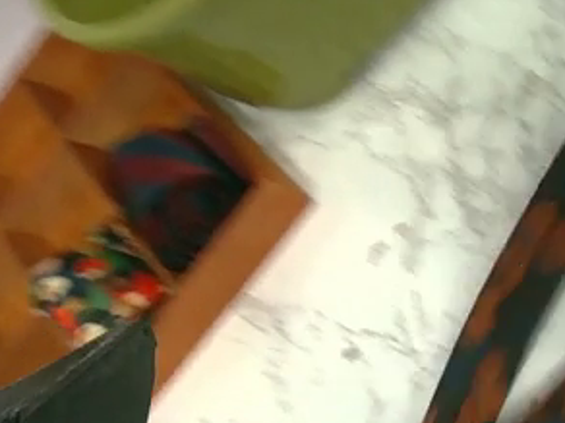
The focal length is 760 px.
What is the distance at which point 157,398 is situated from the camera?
0.517 m

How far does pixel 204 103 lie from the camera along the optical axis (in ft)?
1.660

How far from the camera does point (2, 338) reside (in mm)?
588

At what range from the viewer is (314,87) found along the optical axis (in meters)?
0.463

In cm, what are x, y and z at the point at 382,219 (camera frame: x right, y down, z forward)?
(6.0, 0.5, 45.3)

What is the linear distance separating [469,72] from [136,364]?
34.8cm

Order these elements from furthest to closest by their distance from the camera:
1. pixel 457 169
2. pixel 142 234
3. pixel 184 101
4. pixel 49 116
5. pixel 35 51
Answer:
pixel 35 51
pixel 49 116
pixel 184 101
pixel 142 234
pixel 457 169

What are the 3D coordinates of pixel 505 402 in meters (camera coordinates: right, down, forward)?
(0.118, 0.101, 0.387)

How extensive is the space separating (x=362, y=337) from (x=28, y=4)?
41.8 cm

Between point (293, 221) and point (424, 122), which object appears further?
point (293, 221)

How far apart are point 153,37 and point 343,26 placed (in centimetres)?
11.7

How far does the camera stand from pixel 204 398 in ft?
1.625

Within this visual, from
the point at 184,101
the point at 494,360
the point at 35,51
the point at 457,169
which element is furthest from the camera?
the point at 35,51

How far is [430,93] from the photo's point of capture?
0.455 metres

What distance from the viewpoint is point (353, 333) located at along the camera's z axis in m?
0.447

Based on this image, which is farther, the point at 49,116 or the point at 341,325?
the point at 49,116

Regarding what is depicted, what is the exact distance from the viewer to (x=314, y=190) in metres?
0.486

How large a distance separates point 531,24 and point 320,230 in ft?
0.579

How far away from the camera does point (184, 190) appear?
45.1cm

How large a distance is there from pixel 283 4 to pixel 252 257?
16.5 centimetres

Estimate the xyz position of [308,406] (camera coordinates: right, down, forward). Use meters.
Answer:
(0.016, 0.117, 0.452)

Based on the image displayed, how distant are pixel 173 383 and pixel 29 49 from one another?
0.954ft

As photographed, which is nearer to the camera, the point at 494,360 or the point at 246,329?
the point at 494,360
